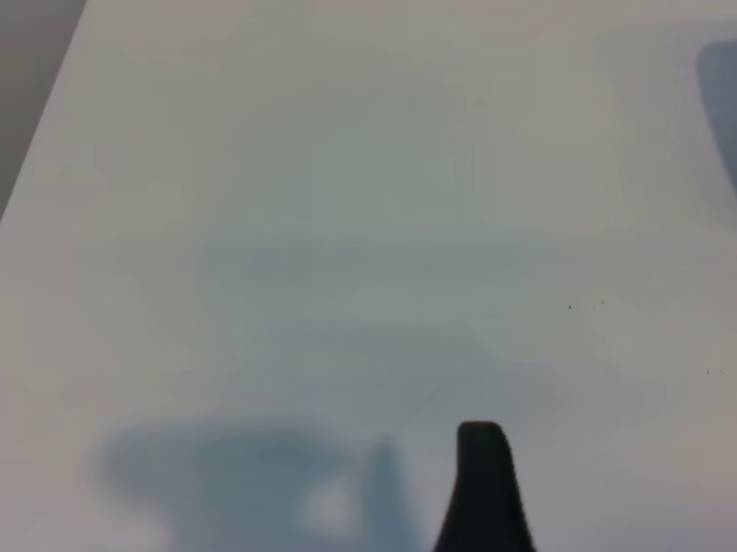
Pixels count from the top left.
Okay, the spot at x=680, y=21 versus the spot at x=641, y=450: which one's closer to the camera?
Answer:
the spot at x=641, y=450
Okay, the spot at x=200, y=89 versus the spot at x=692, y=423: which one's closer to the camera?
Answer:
the spot at x=692, y=423
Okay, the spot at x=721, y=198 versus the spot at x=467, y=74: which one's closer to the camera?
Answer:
the spot at x=721, y=198
